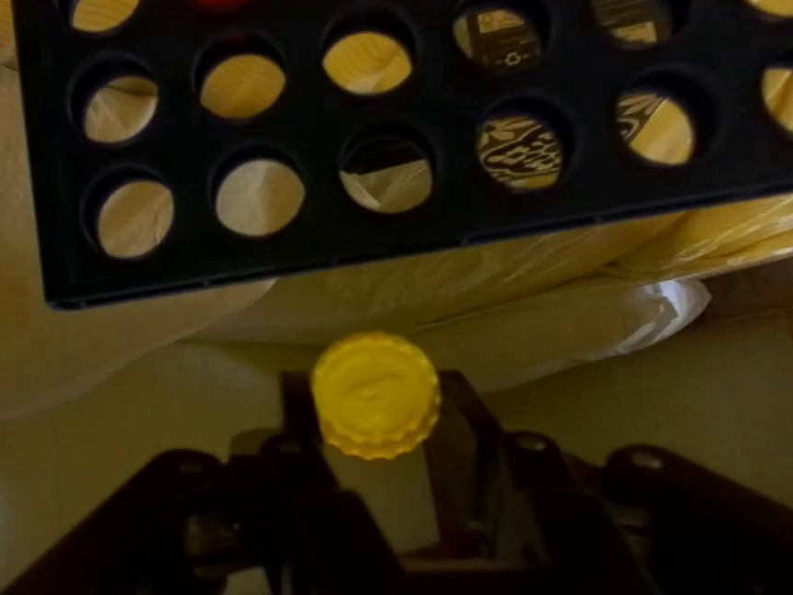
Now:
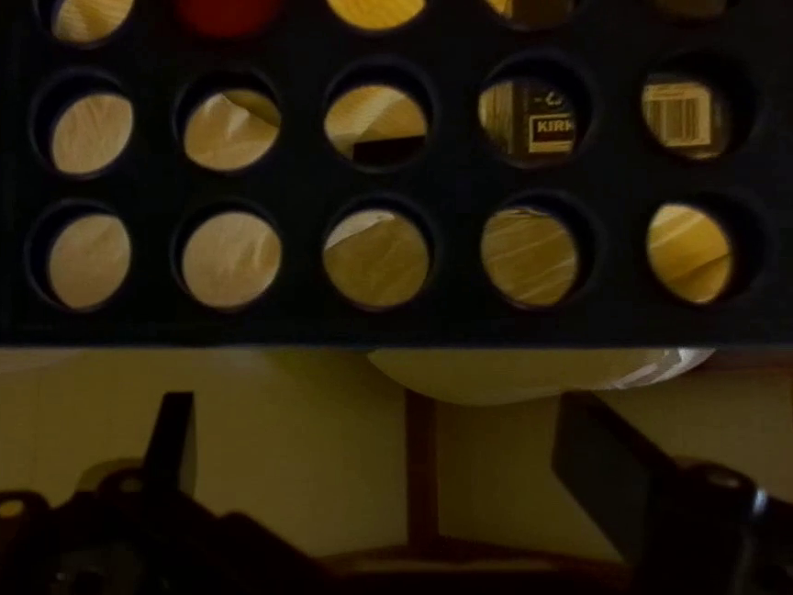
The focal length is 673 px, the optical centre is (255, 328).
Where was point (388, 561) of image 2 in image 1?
[424, 563]
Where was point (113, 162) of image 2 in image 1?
[146, 127]
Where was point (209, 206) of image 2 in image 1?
[236, 153]
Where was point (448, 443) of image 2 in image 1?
hidden
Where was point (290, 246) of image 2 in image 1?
[312, 173]
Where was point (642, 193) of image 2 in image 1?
[605, 82]
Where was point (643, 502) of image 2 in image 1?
on the gripper
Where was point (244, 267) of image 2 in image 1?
hidden
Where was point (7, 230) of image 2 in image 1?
[60, 200]
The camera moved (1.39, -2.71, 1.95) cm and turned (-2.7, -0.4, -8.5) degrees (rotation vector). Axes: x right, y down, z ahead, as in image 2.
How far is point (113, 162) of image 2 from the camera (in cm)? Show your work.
Match in image 1: (146, 127)
Lens distortion: small
Without the rotation = (146, 127) rotated by (2.7, 0.4, 8.5) degrees = (183, 78)
Shift in y = 78 − 162 = -84 px
Pixels from centre = 78 − 328 = -250 px
Depth = (focal length × move down − pixels from centre × move ahead) / shift = (673 × (-2.71) − (-250) × 1.95) / (-84) = (-1823.83 − (-487.5)) / (-84) = -1336.33 / (-84) = 15.9 cm
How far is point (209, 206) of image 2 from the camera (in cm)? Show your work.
Match in image 1: (236, 153)
Lens distortion: small
Without the rotation = (236, 153) rotated by (2.7, 0.4, 8.5) degrees = (269, 118)
Shift in y = 118 − 206 = -88 px
Pixels from centre = 118 − 328 = -210 px
Depth = (focal length × move down − pixels from centre × move ahead) / shift = (673 × (-2.71) − (-210) × 1.95) / (-88) = (-1823.83 − (-409.5)) / (-88) = -1414.33 / (-88) = 16.1 cm
